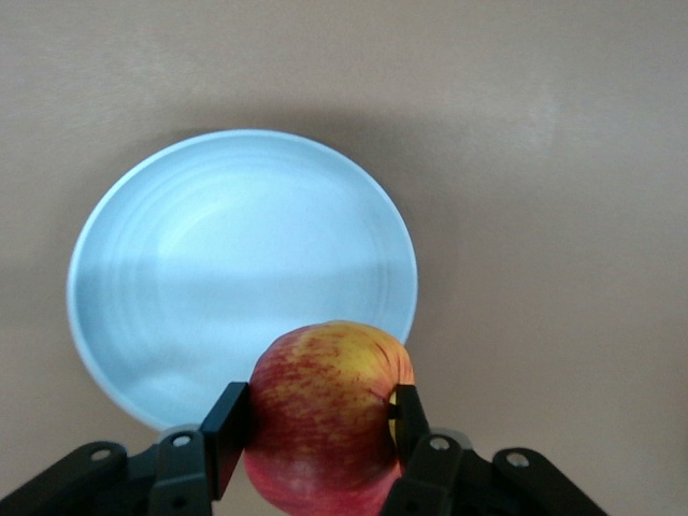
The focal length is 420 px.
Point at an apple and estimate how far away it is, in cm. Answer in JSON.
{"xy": [318, 452], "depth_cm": 13.2}
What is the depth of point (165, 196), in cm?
22.6
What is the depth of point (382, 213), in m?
0.255
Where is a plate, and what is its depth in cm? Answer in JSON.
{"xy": [242, 237], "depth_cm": 25.1}
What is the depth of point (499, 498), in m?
0.102
